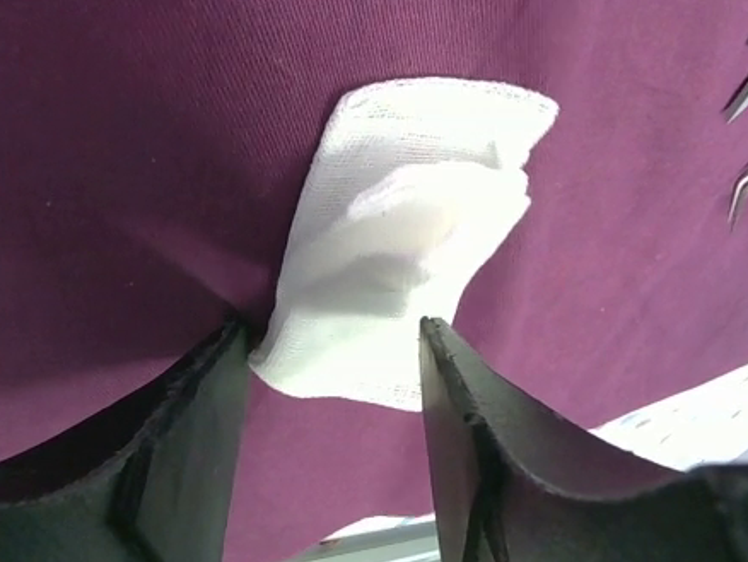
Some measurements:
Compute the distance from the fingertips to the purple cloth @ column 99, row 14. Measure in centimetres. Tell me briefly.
8.4 centimeters from the fingertips.
